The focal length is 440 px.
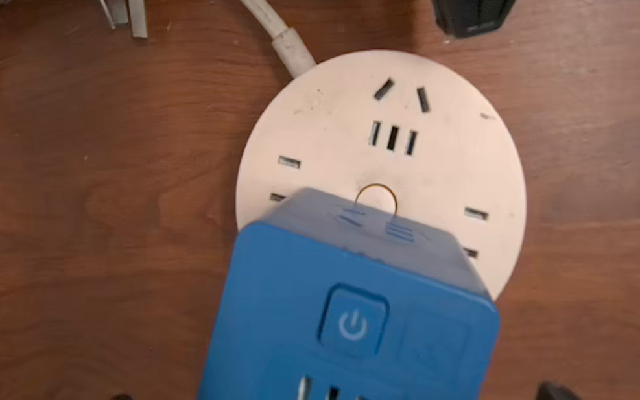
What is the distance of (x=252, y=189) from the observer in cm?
17.4

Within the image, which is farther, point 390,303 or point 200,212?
point 200,212

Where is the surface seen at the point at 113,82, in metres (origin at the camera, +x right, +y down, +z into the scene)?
(-0.089, -0.049, 0.192)

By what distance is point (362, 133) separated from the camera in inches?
6.56

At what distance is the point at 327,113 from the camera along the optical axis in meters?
0.168

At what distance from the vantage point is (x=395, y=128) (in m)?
0.165

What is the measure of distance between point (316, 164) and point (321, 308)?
0.232ft

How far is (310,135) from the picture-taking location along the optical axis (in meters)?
0.169

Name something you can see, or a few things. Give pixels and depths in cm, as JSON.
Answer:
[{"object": "counter", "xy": [2, 261], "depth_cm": 21.1}, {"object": "round socket", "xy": [405, 120], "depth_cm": 16.5}]

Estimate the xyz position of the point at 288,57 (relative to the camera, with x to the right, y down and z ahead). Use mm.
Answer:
(-12, -53, 167)

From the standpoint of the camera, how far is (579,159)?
178 millimetres

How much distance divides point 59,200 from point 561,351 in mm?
231

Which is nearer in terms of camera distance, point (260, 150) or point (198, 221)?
point (260, 150)

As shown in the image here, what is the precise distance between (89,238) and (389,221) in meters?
0.139

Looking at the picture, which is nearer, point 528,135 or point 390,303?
point 390,303

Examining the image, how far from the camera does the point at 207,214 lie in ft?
0.646

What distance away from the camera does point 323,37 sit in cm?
17.8

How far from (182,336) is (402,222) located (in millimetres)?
115
